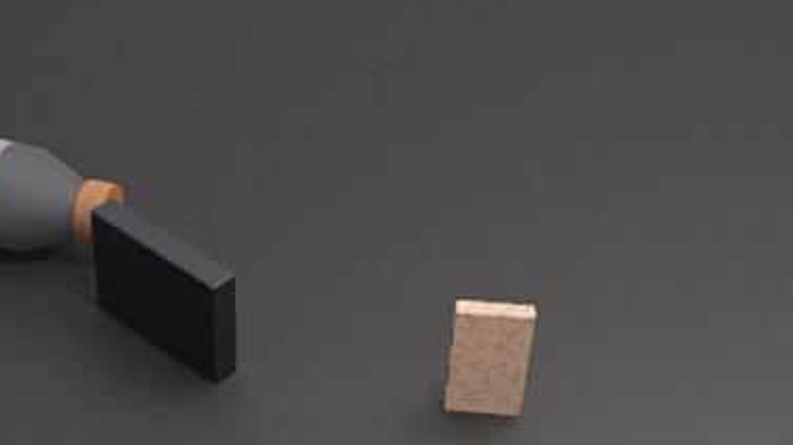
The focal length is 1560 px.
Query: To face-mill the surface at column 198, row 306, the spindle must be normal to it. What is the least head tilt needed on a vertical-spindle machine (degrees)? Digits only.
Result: 90
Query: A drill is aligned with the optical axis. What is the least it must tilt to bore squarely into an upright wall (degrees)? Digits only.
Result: 38
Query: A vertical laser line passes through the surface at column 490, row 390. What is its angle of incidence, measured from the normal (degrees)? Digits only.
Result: 90
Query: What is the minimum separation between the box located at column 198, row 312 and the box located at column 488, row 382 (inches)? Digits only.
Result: 3.7
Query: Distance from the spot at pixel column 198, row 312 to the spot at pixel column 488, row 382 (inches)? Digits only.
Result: 5.0
